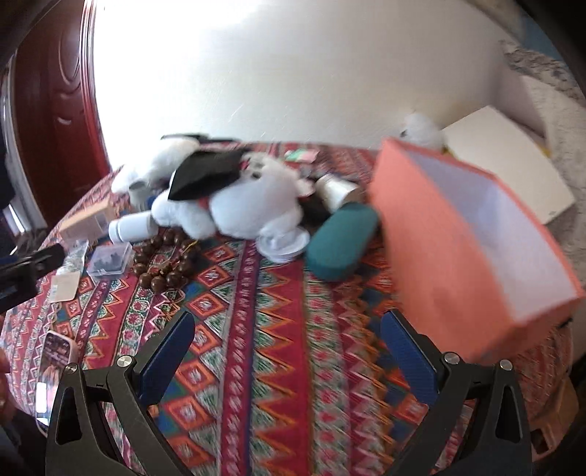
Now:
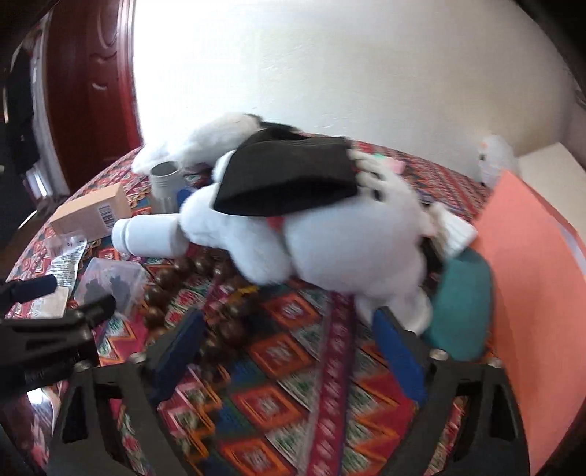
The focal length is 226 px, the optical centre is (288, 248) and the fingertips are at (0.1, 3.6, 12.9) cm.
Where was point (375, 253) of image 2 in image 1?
[256, 208]
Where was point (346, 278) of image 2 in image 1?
[244, 227]
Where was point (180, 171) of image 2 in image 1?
[148, 186]
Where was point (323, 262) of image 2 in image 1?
[229, 219]
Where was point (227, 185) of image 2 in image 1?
[174, 186]
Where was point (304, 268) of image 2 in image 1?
[220, 226]
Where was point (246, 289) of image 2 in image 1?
[191, 243]
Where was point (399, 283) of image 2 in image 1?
[278, 225]
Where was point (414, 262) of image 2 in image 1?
[290, 211]
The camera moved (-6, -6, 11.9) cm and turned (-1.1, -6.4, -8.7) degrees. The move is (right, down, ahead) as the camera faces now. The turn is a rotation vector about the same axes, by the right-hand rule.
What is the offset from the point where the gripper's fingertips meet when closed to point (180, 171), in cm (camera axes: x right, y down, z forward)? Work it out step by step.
Same point in image 1: (148, 186)
Lens distortion: too large to triangulate
Depth ≈ 23.6 cm
Right of the camera ≈ -12.9 cm
Down from the camera ≈ -9.2 cm
Offset = (right, down, depth) - fingertips = (-12.9, -9.2, 23.6) - (0.1, 3.6, 12.9) = (-13.0, -12.8, 10.7) cm
Between the fingers? no
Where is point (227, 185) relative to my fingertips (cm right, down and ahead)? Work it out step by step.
Same point in image 1: (174, 186)
Lens distortion: too large to triangulate
Depth ≈ 13.9 cm
Right of the camera ≈ -4.0 cm
Down from the camera ≈ -4.1 cm
Offset = (right, down, depth) - fingertips = (-4.0, -4.1, 13.9) - (0.1, 3.6, 12.9) = (-4.1, -7.7, 1.0) cm
Between the fingers? no
